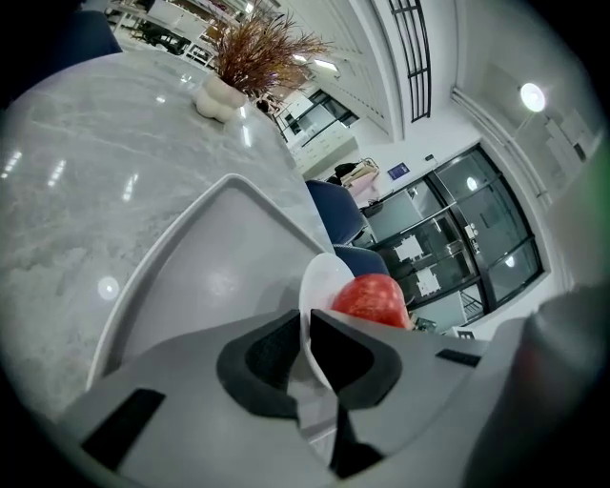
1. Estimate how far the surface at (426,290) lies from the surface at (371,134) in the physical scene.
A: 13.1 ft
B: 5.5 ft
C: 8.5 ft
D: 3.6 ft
A
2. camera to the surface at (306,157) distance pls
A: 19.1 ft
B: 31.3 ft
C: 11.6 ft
C
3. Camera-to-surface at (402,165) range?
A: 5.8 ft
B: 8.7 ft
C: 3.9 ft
B
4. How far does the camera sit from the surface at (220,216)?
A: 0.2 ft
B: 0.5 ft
B
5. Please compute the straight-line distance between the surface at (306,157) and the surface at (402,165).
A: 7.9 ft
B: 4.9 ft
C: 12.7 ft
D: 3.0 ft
A
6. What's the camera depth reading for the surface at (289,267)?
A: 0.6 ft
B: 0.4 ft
A
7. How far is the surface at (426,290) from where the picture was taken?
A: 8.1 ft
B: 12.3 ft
A
